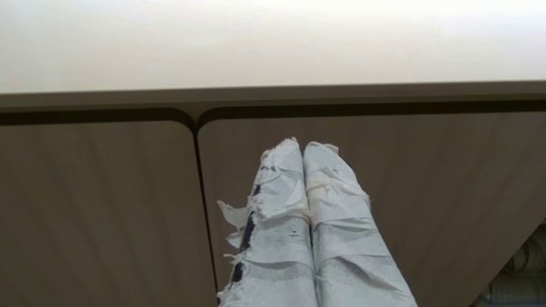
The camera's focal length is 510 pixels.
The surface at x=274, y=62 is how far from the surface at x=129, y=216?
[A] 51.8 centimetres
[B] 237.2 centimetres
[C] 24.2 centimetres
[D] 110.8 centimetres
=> C
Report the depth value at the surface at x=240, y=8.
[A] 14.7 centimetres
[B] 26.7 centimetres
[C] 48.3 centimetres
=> C
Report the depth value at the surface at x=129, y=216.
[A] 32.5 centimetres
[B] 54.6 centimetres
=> B
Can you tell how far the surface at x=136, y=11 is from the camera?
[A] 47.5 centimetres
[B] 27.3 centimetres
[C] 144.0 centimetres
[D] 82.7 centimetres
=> A
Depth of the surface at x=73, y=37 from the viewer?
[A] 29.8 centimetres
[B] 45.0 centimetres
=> B
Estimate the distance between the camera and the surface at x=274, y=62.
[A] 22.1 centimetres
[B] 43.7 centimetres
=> B
